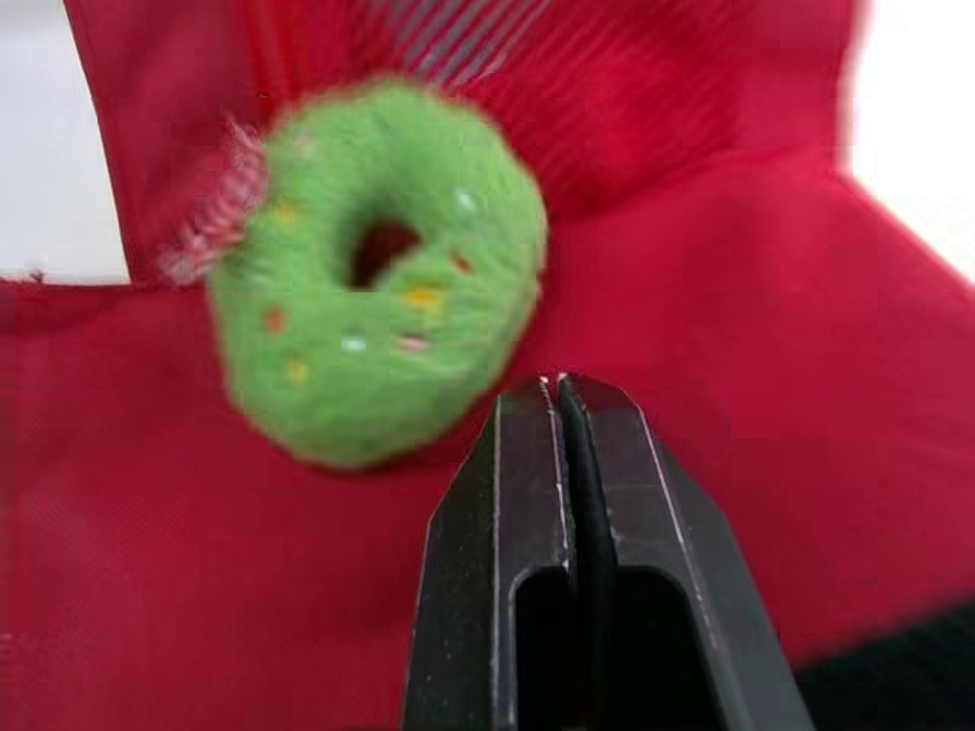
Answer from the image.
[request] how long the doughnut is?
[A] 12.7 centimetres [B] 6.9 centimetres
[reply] [B]
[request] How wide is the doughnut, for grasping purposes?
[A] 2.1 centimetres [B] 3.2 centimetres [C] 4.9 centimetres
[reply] [C]
